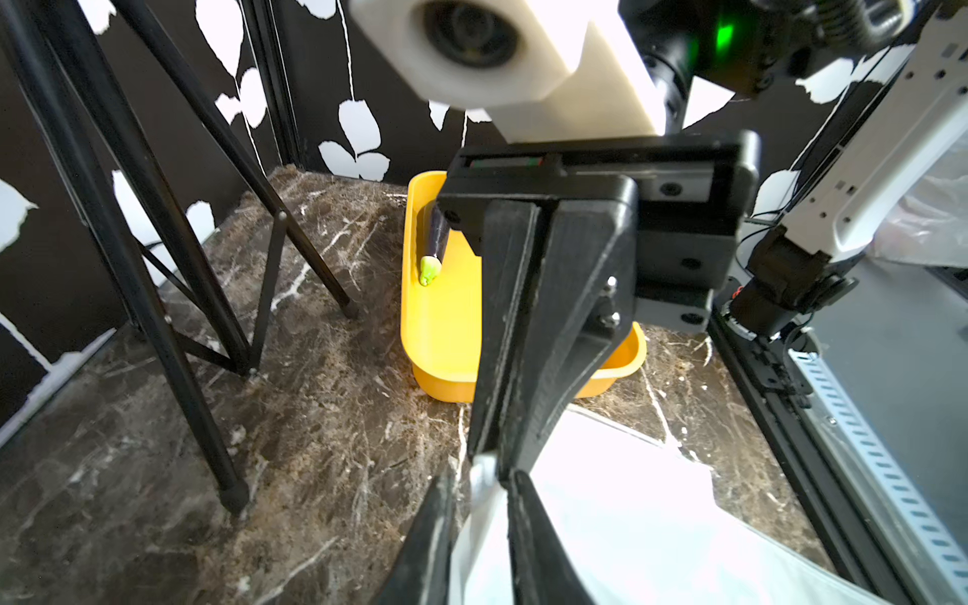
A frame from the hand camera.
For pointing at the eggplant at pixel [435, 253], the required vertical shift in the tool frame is down.
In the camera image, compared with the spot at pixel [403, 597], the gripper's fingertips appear higher.
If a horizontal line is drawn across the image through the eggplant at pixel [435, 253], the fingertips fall below it.
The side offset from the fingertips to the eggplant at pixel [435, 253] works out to 55 millimeters left.
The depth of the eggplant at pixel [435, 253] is 472 millimeters.
